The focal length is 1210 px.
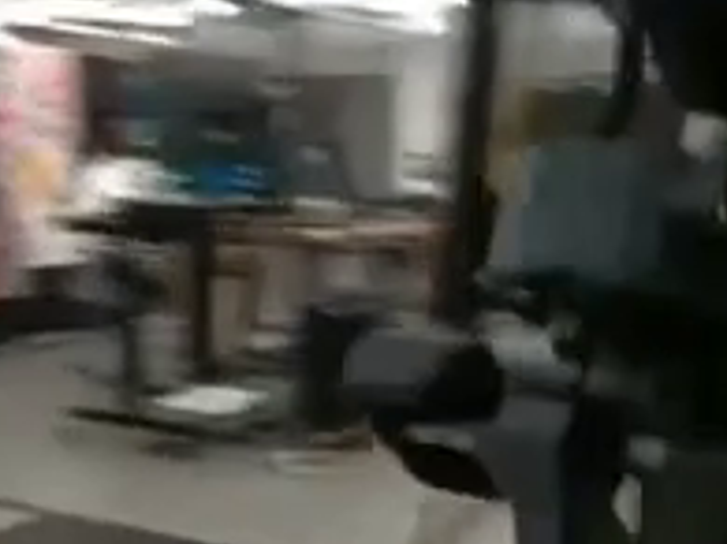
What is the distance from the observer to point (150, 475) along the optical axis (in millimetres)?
4188

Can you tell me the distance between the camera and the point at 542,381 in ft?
1.058

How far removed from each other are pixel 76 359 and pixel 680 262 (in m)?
5.934

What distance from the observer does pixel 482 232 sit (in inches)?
45.72

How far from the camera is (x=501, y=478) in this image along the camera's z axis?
1.039 ft

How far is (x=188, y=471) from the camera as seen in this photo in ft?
13.933

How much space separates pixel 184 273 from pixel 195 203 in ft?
1.714

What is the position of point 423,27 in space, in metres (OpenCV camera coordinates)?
(0.266, -1.089, 5.615)

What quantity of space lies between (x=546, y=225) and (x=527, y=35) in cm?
91.0

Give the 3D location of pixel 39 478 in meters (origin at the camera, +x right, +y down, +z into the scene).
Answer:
(-1.137, 0.725, 4.169)

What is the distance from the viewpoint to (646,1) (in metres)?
0.291

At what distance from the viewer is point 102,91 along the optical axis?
242.99 inches

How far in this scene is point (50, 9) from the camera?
6.012m

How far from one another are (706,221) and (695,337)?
1.24 inches

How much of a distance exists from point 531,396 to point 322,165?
16.966ft

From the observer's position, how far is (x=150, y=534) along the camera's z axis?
3.597 metres

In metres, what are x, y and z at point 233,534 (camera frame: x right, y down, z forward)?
(-0.396, 0.796, 3.598)
